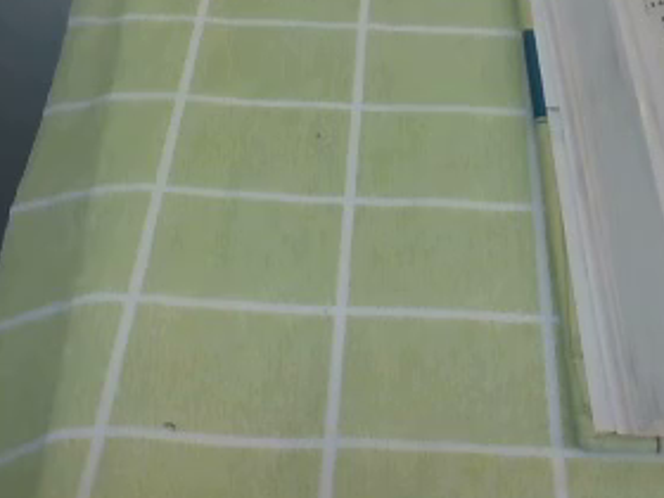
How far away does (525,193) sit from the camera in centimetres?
38.4

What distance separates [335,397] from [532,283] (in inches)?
2.41

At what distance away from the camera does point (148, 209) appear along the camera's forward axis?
38.3cm

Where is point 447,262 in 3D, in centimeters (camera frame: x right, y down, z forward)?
(2.9, 0.3, 36.6)

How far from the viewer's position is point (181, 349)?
34.5 centimetres

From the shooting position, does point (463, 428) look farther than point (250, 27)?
No

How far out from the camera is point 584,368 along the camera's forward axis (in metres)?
0.33

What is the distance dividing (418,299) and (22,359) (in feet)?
0.32

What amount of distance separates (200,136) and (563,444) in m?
0.14

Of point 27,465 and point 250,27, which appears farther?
point 250,27

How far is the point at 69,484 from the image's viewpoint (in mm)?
317

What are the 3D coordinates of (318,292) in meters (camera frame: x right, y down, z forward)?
(-0.003, 0.011, 0.358)

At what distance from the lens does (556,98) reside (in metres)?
0.41

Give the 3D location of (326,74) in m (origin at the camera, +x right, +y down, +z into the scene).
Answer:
(-0.002, -0.052, 0.427)

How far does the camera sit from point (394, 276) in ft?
1.19

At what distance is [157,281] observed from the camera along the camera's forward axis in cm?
36.3

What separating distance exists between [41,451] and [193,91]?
136 millimetres

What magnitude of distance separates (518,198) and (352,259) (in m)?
0.05

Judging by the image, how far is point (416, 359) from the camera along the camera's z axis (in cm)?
34.1

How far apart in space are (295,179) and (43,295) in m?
0.07
